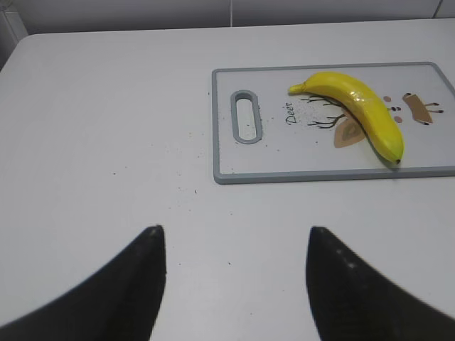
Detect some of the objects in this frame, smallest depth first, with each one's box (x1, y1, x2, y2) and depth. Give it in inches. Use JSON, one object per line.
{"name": "yellow banana", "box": [289, 72, 404, 164], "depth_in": 17.8}
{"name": "gray cutting board", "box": [212, 63, 455, 184], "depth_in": 18.6}

